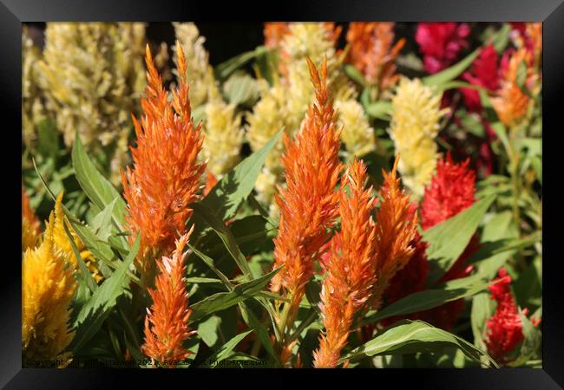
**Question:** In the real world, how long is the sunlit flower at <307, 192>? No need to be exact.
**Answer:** 12 cm

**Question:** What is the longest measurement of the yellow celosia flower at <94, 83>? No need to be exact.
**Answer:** 13 cm

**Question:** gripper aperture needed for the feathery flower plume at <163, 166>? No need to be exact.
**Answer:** 4 cm

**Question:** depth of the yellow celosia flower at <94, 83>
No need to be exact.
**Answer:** 77 cm

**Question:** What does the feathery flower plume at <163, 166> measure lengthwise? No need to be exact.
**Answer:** 12 cm

